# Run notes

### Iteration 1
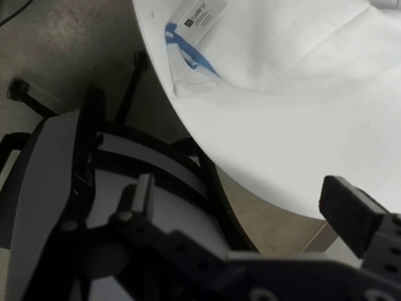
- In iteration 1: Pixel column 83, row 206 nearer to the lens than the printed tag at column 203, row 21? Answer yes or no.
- No.
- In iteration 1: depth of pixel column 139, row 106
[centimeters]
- 116.4cm.

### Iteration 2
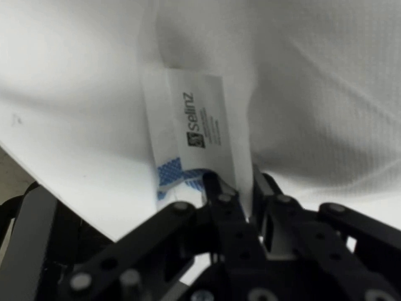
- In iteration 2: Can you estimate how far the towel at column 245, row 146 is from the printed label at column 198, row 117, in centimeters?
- 2.5cm.
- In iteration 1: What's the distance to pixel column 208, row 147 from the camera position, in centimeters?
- 42.5cm.
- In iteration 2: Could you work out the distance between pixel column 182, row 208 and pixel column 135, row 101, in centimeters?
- 6.3cm.
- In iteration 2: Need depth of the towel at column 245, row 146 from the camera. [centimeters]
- 14.4cm.
